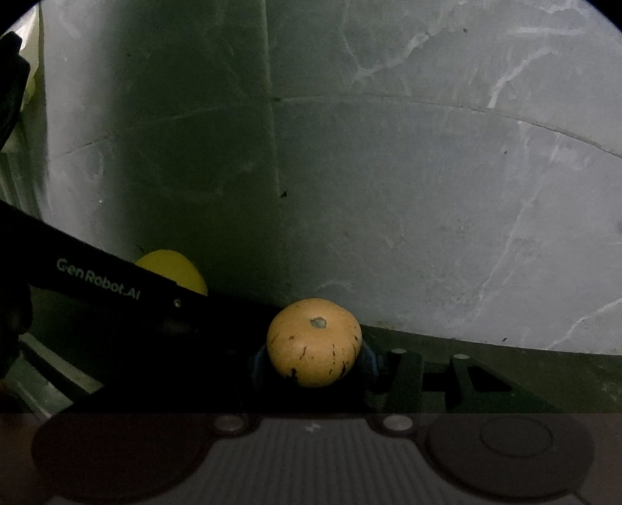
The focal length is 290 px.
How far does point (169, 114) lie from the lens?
147 mm

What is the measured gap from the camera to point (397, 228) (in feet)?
0.49

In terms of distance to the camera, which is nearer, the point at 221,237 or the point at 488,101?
the point at 488,101

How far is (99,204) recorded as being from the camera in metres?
0.22

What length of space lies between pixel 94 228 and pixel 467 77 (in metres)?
0.35

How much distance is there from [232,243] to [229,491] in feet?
0.55

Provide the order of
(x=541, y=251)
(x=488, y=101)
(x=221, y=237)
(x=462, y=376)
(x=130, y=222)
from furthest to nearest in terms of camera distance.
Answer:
(x=130, y=222) → (x=221, y=237) → (x=541, y=251) → (x=488, y=101) → (x=462, y=376)

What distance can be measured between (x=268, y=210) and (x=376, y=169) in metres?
0.07

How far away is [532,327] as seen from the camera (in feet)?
0.50

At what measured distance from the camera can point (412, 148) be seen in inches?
4.88

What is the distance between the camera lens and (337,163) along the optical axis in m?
0.14

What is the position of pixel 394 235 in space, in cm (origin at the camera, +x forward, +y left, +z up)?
(15.2, -4.2, 2.0)

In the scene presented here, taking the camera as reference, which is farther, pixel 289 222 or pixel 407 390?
pixel 289 222

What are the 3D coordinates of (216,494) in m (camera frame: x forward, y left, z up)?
(0.035, 0.017, -0.037)

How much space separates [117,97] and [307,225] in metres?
0.18

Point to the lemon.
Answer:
(175, 268)

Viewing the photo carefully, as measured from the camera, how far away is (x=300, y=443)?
0.170 ft

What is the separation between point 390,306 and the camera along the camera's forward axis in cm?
17.9
